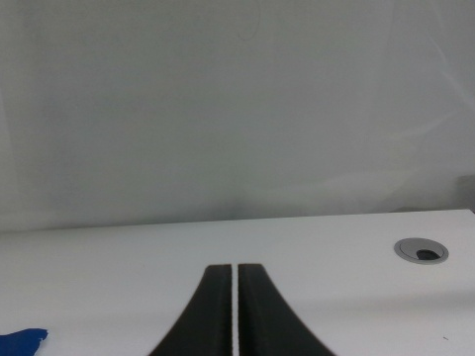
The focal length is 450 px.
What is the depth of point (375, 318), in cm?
40.0
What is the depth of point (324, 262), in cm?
49.3
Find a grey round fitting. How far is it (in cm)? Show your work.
Position in the image: (423, 251)
Edges: (395, 250), (447, 250)
Span in the image = 447 - 395 = 52 px
True span ≈ 5.7 cm
Depth = focal length · true span / span in the image = 450 · 5.7 / 52 = 49.3 cm
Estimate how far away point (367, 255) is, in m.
0.503
